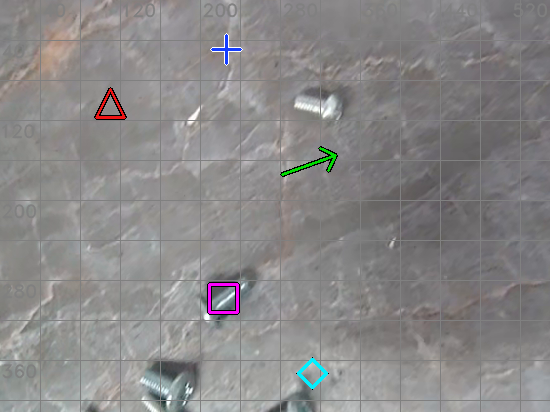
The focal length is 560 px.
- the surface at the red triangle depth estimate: 0.19 m.
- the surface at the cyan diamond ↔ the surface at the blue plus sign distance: 0.10 m.
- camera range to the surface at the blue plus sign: 0.18 m.
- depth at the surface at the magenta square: 0.17 m.
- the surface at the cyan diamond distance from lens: 0.17 m.
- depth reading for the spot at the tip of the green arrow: 0.17 m.
